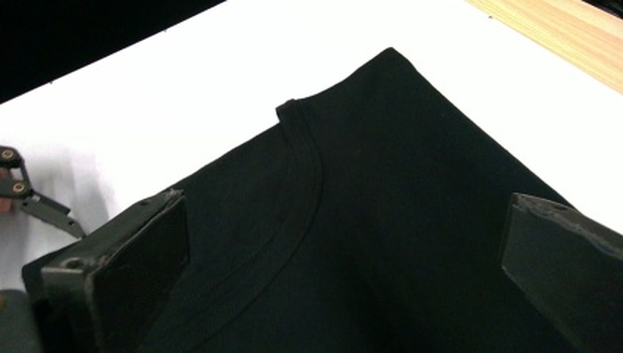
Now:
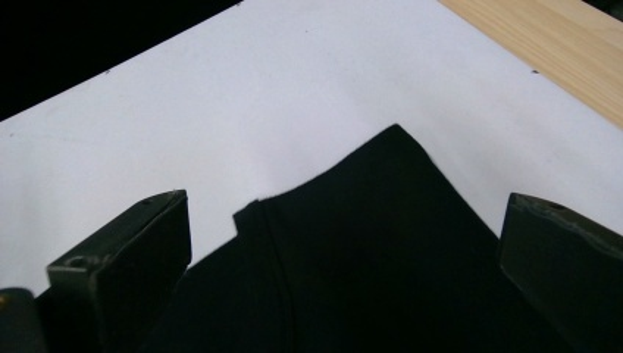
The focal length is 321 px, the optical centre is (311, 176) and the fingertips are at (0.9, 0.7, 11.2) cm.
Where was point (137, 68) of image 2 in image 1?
[172, 35]
